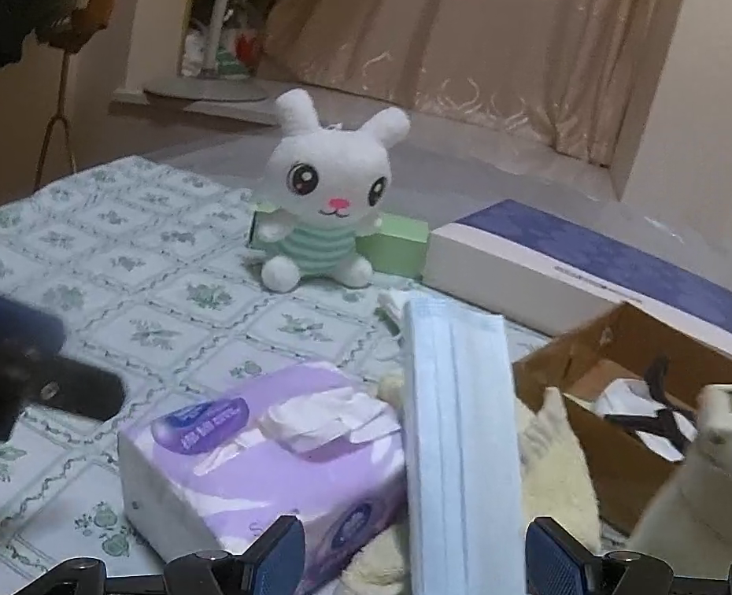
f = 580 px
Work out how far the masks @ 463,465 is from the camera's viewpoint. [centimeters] Around 27.1 cm
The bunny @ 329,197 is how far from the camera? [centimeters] Around 52.0 cm
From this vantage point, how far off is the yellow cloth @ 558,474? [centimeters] Around 29.2 cm
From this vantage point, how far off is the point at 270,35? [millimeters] Around 2169 mm
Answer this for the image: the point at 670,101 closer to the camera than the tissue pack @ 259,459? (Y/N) N
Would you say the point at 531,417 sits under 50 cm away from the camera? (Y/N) Y
